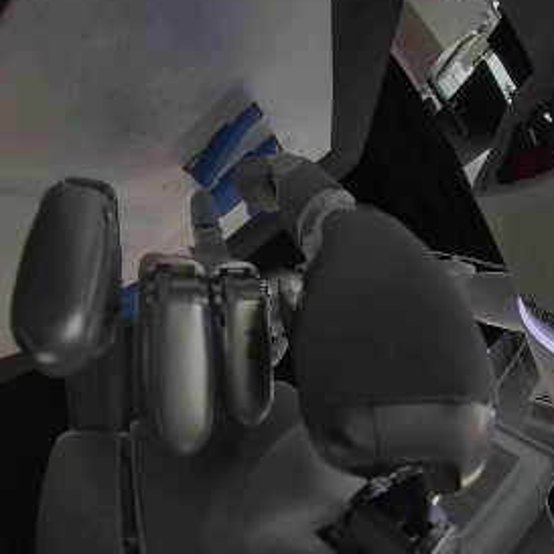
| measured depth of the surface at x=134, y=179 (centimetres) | 14.2 |
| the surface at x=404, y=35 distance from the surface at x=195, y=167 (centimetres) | 157.3 |
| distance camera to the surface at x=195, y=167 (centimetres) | 15.2 |
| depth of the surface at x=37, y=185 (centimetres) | 9.1 |
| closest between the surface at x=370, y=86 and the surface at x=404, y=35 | surface at x=370, y=86 |
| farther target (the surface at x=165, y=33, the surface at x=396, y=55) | surface at x=396, y=55 |
